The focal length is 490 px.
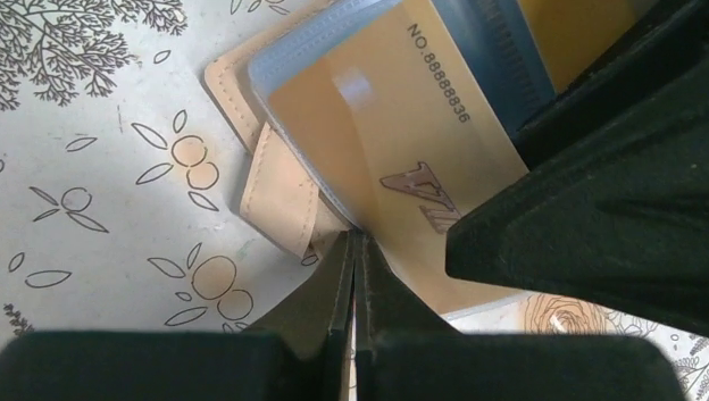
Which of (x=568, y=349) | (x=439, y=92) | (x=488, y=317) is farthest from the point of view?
(x=488, y=317)

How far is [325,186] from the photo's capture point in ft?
0.484

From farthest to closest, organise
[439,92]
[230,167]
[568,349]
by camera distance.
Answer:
[230,167] → [439,92] → [568,349]

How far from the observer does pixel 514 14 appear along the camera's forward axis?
13.1 cm

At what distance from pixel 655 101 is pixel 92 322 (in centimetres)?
13.9

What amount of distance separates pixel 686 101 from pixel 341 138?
0.271ft

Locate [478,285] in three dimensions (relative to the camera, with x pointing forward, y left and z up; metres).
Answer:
(0.144, -0.037, -0.025)

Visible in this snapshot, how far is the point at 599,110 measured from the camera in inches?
4.31

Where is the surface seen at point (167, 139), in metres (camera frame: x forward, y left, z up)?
(0.139, 0.053, 0.018)

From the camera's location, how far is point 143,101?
138 mm

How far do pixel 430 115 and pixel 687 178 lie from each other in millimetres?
59

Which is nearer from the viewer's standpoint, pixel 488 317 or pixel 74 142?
pixel 74 142

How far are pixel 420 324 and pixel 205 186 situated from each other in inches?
3.32

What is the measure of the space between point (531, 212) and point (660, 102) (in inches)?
1.21

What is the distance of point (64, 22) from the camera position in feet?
0.432

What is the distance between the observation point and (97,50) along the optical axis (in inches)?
5.28

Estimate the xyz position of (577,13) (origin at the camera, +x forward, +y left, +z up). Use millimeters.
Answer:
(131, -62, 52)

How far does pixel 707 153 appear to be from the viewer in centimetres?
8.4

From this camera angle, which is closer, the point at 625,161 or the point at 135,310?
the point at 625,161

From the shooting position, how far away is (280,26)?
0.153 metres

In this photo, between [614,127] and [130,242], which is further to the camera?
[130,242]

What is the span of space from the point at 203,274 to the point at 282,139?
45mm

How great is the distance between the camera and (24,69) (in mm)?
128
